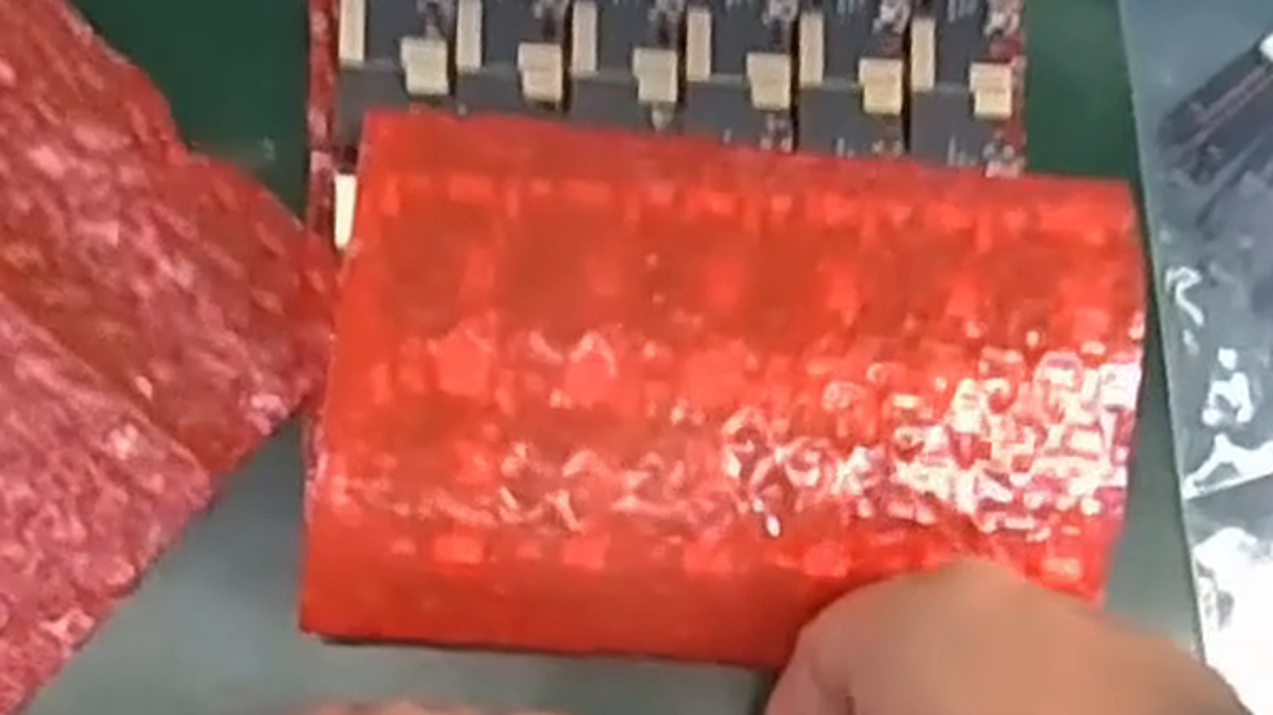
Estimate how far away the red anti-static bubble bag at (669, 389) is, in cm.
27.9
